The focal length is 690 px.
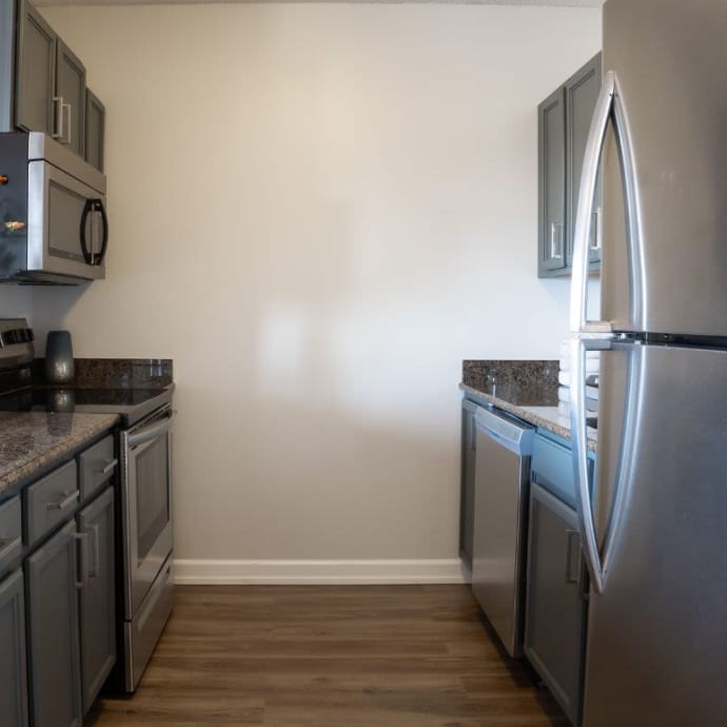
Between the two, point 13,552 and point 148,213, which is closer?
point 13,552

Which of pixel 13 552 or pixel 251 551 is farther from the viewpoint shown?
pixel 251 551

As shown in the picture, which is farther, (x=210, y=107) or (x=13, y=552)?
(x=210, y=107)

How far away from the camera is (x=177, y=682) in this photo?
7.45 ft

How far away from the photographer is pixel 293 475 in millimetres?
3183

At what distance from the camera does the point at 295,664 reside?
2.43 metres

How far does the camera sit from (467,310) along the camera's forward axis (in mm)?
3212

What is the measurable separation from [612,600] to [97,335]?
2.55 metres

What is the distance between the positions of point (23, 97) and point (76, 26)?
111 centimetres

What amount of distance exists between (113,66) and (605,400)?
277 cm

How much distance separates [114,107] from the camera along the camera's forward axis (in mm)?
3018

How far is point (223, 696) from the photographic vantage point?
7.22 feet

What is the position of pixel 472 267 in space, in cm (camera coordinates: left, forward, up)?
(-49, 320, 44)

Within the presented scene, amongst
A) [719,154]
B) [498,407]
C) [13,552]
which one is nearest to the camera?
[719,154]

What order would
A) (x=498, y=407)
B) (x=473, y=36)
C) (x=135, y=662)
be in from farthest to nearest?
(x=473, y=36)
(x=498, y=407)
(x=135, y=662)

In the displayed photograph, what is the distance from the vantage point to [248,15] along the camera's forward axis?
3040 mm

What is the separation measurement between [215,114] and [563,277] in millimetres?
1711

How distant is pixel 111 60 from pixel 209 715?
8.82 feet

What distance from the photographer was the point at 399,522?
3240mm

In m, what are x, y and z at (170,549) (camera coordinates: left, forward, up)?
(0.80, 2.80, -0.77)

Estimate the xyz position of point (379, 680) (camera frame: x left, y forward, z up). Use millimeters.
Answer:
(-50, 2359, -1064)

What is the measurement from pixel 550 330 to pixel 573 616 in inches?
62.5

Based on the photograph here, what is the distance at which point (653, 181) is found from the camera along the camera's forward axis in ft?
3.31
